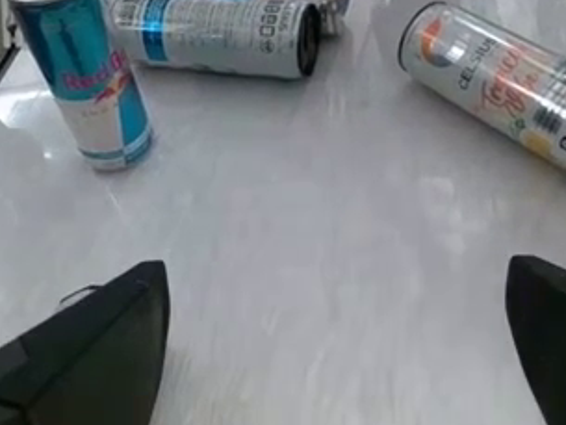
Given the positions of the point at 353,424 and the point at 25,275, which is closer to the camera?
the point at 353,424

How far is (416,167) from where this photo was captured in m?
0.39

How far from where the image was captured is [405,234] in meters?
0.36

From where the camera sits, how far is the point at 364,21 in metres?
0.50

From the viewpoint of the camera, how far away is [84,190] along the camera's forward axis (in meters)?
0.41

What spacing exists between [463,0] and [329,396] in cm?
35.4

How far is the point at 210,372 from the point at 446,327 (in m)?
0.12

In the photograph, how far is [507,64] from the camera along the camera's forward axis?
360 millimetres

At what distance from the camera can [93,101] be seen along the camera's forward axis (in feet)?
1.21

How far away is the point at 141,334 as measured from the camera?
90mm

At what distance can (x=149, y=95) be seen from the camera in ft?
1.54

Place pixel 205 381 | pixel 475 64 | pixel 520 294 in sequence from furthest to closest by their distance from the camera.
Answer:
pixel 475 64
pixel 205 381
pixel 520 294

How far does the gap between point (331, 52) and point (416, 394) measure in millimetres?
280

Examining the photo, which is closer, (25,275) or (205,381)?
(205,381)

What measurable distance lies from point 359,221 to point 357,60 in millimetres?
157

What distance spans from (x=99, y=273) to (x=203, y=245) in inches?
2.57

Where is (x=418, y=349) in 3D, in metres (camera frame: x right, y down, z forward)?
(0.069, 0.070, 0.310)

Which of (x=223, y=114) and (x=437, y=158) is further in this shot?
(x=223, y=114)

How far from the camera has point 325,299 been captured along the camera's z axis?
0.34m

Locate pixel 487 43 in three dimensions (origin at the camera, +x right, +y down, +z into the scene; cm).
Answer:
(12.7, -10.5, 37.1)

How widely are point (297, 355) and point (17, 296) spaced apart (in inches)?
6.96

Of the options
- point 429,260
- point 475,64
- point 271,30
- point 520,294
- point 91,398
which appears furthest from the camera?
point 271,30

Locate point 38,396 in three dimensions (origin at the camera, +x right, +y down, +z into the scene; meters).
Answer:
(-0.025, 0.019, 0.062)
